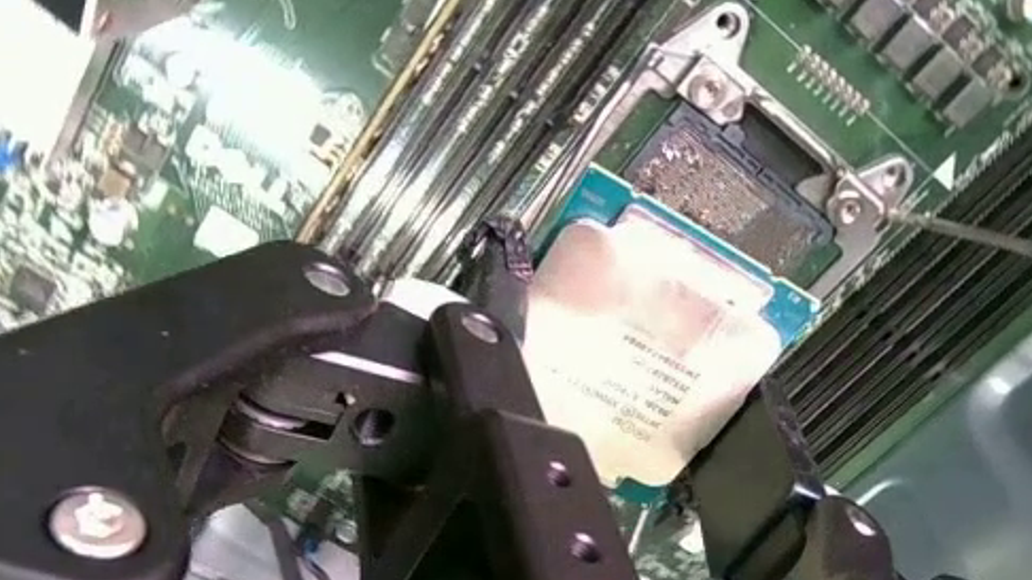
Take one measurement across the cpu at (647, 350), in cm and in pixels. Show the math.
Real span ≈ 4.3 cm
Opposite edges: (533, 278), (738, 407)
Span in the image = √((738 - 533)² + (407 - 278)²) = 242 px
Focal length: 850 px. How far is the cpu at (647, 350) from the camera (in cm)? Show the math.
Distance = focal length · real span / span in the image = 850 · 4.3 / 242 = 15.1 cm
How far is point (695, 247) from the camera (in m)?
0.141
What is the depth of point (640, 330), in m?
0.143
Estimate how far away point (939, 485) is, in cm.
23.0
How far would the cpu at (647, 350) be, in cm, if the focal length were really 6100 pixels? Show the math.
Distance = focal length · real span / span in the image = 6100 · 4.3 / 242 = 108.4 cm
